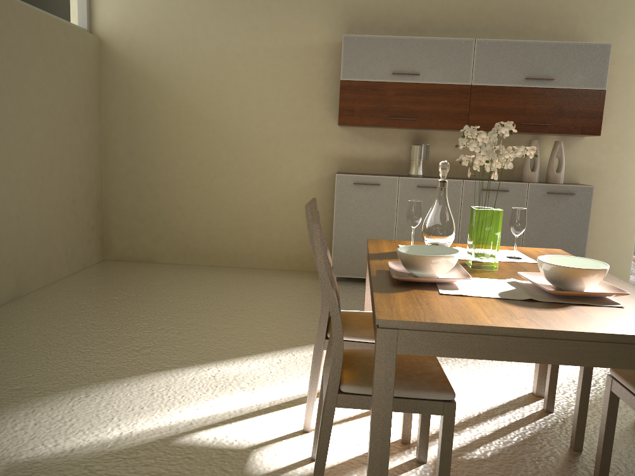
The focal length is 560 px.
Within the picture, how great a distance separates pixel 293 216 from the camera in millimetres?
5585

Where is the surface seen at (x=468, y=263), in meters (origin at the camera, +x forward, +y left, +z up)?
(2.35, -0.63, -0.11)

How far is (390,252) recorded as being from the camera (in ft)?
8.52

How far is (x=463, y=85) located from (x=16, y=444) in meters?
4.26

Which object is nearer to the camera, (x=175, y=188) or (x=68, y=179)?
(x=68, y=179)

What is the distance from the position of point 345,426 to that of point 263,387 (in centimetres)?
56

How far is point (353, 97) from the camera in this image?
16.5 ft

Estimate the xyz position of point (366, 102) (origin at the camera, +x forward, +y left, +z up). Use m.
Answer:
(5.03, -0.44, 1.22)

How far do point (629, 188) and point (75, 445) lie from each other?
16.9 feet

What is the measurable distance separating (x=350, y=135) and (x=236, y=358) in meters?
2.81

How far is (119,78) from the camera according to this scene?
18.0ft

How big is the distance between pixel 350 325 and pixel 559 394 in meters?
1.35

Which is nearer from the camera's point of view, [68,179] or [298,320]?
[298,320]

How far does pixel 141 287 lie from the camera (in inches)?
189

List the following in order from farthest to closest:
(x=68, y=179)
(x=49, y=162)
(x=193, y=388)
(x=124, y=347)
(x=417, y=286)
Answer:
(x=68, y=179) → (x=49, y=162) → (x=124, y=347) → (x=193, y=388) → (x=417, y=286)

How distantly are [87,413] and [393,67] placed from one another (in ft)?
12.3

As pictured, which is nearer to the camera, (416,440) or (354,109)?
(416,440)

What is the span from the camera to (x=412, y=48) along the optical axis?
4.93 meters

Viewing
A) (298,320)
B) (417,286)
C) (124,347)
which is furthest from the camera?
(298,320)

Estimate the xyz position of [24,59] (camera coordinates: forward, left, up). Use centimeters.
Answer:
(424, 221, 135)

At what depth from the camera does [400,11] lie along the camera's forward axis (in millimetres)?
5212

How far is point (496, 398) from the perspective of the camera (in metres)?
2.93

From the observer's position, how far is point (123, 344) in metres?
3.46
